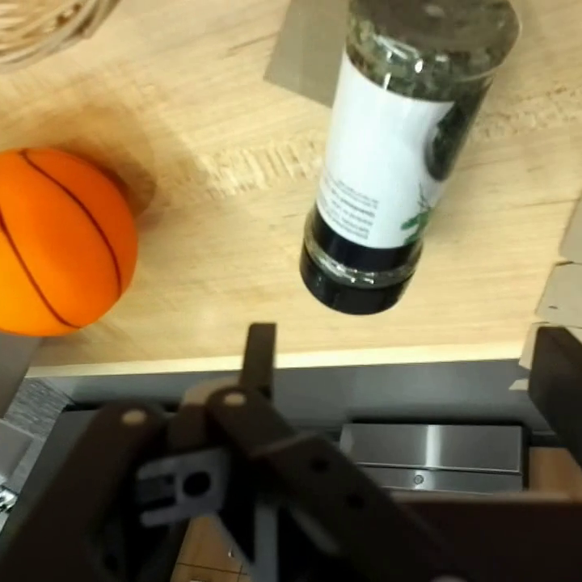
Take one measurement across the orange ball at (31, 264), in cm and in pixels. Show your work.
Real span ≈ 8.2 cm
Edge pixels: (31, 149), (31, 336)
Span in the image = 336 - 149 = 187 px
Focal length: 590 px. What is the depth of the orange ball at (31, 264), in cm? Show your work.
Depth = focal length × real span / span in the image = 590 × 8.2 / 187 = 25.9 cm
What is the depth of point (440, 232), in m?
0.27
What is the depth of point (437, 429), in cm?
251.0
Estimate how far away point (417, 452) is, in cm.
249.9
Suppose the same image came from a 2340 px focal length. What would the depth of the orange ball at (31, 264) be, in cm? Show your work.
Depth = focal length × real span / span in the image = 2340 × 8.2 / 187 = 102.6 cm
